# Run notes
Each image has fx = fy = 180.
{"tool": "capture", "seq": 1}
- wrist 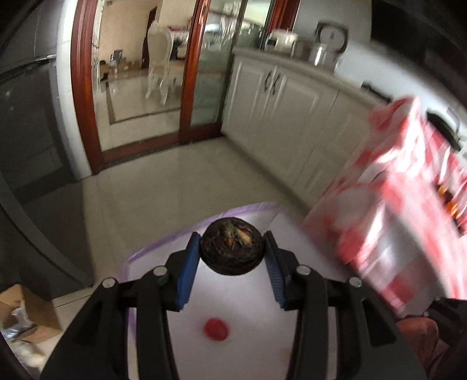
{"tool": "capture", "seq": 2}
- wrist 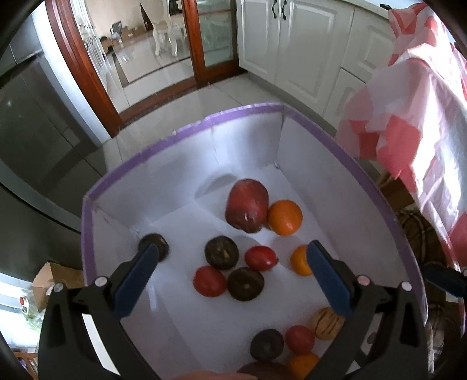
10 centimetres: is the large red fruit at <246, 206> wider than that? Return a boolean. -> false
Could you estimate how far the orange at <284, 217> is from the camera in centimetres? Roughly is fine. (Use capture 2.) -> It's about 21 centimetres away.
